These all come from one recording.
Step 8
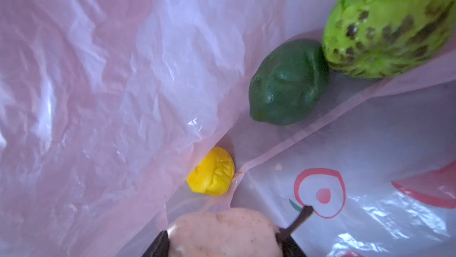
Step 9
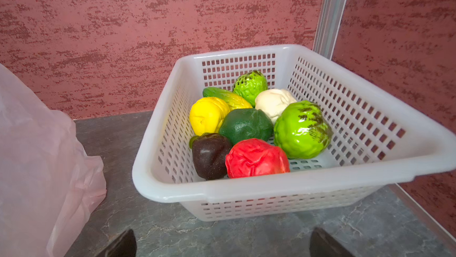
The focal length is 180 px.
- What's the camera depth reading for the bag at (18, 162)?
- 0.150 m
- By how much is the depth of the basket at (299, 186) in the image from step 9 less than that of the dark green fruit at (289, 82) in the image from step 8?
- 0.022 m
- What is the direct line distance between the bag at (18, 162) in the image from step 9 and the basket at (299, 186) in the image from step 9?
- 0.229 m
